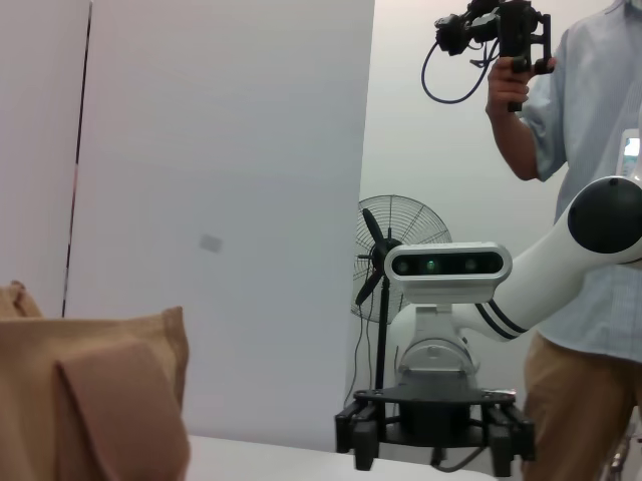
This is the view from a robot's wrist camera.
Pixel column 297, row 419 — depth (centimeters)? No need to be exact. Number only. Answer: 84
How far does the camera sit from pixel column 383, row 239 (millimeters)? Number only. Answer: 2708
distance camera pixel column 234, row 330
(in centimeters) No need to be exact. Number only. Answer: 85
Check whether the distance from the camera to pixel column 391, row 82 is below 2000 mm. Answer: No.
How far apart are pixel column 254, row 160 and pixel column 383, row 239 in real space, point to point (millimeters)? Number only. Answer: 1899
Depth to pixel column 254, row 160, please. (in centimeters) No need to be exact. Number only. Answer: 85
